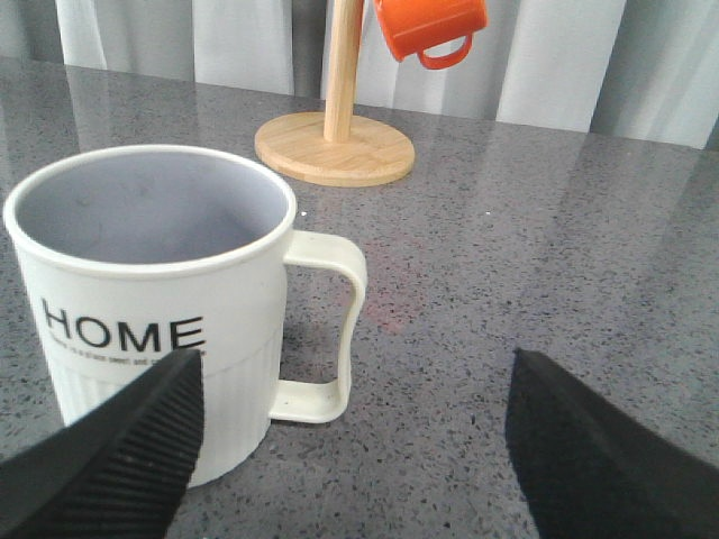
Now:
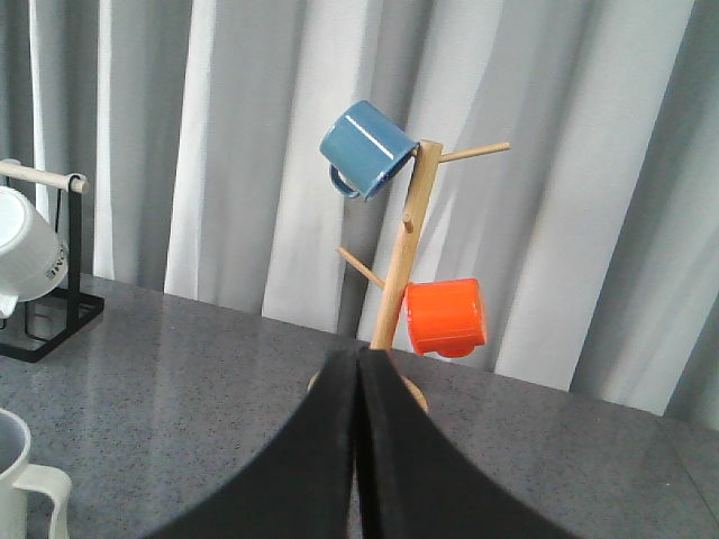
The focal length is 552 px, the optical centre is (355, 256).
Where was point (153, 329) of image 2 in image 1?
[44, 95]
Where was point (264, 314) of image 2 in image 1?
[198, 81]
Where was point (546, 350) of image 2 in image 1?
[561, 79]
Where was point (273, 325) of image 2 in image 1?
[209, 88]
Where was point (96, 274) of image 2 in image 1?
out of view
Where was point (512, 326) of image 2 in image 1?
[517, 52]
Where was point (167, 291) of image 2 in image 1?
[68, 61]
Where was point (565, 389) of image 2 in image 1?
[584, 130]
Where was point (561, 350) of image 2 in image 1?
[580, 76]
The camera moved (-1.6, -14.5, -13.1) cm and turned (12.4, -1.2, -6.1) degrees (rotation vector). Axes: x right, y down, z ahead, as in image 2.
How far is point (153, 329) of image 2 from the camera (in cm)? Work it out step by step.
Match in image 1: (44, 95)
Lens distortion: small
With the camera's turn undone = (44, 95) rotated by (-12.4, 1.2, 6.1) degrees = (84, 190)
Disparity in y = 190 − 329 = -139 px
Pixels from centre = 190 − 256 = -66 px
Depth = (focal length × move down − pixels from centre × move ahead) ÷ disparity = (552 × (-14.5) − (-66) × (-13.1)) ÷ (-139) = (-8004 − 864.6) ÷ (-139) = -8868.6 ÷ (-139) = 63.8 cm
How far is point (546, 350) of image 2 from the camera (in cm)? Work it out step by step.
Match in image 1: (561, 79)
Lens distortion: small
With the camera's turn undone = (561, 79) rotated by (-12.4, 1.2, 6.1) degrees = (577, 225)
Disparity in y = 225 − 350 = -125 px
Pixels from centre = 225 − 256 = -31 px
Depth = (focal length × move down − pixels from centre × move ahead) ÷ disparity = (552 × (-14.5) − (-31) × (-13.1)) ÷ (-125) = (-8004 − 406.1) ÷ (-125) = -8410.1 ÷ (-125) = 67.3 cm
